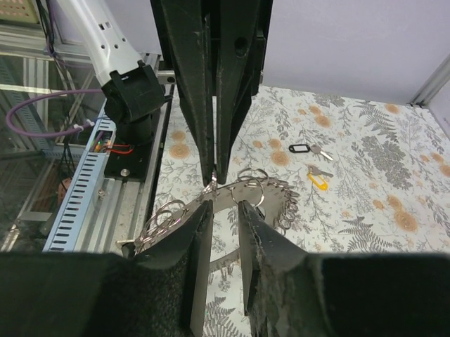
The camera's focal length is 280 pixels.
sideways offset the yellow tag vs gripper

Right by 18.2 centimetres.

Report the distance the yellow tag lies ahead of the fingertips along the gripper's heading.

~24.4 centimetres.

